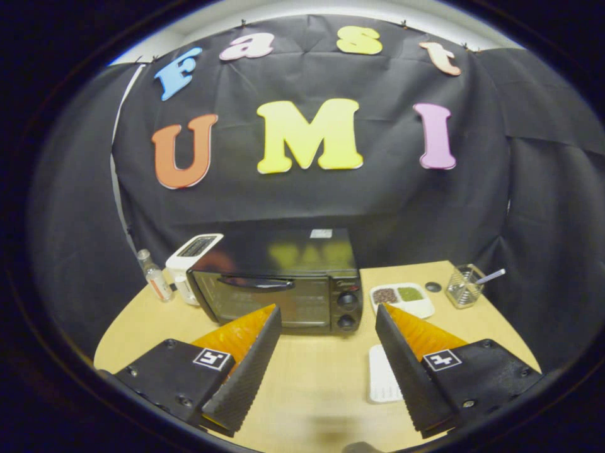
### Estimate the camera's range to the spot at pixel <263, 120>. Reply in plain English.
The camera is 24.4 inches from the spot at pixel <263, 120>.

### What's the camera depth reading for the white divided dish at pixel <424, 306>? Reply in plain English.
Estimated at 16.0 inches.

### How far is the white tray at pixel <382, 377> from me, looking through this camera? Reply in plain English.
The white tray at pixel <382, 377> sits about 9.6 inches away.

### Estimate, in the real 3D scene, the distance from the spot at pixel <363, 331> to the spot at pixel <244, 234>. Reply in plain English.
The distance is about 15.4 inches.

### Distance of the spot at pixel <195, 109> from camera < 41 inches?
Yep

